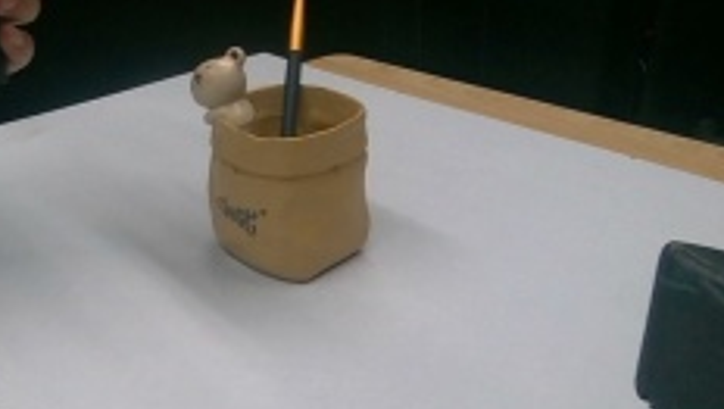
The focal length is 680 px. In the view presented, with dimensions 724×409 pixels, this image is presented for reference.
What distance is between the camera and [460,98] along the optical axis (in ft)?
2.011

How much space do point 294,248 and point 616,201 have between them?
0.192 meters

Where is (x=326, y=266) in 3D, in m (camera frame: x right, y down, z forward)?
(-0.018, 0.031, 0.334)

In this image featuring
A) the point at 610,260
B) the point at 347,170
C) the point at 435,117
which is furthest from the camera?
the point at 435,117

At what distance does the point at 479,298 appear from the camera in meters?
0.324

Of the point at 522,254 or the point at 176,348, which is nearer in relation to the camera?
the point at 176,348

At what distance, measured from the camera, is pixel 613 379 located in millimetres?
277

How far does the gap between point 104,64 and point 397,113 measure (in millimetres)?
732

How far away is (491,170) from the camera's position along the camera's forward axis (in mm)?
447

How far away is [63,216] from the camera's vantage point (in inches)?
15.64

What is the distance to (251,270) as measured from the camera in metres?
0.344

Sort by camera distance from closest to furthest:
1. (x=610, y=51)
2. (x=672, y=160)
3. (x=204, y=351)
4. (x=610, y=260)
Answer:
(x=204, y=351) < (x=610, y=260) < (x=672, y=160) < (x=610, y=51)

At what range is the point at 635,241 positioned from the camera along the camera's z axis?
368 millimetres

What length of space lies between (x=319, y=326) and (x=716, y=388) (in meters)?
0.234

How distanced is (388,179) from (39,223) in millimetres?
219

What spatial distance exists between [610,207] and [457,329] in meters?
0.146

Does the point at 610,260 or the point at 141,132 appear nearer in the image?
the point at 610,260

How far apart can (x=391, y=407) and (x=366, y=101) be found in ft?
1.151

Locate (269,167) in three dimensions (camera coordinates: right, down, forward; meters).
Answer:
(-0.042, -0.017, 0.304)

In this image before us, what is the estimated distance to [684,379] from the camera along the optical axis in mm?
83

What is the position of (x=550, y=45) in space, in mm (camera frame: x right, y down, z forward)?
(393, -338, 1541)

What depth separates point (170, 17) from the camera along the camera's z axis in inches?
45.67

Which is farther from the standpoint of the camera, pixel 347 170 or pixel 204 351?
pixel 347 170
